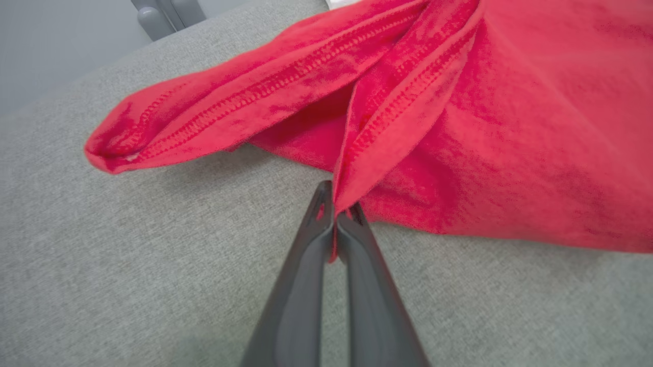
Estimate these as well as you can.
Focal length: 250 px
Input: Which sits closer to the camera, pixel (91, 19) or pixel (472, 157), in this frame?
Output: pixel (472, 157)
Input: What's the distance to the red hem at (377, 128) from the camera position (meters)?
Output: 0.100
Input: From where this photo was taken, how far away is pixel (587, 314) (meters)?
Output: 0.111
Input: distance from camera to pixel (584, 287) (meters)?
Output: 0.115
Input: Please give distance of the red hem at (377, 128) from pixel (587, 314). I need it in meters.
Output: 0.136
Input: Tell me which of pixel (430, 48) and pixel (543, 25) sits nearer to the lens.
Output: pixel (430, 48)
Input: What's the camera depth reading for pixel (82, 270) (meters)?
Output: 0.120
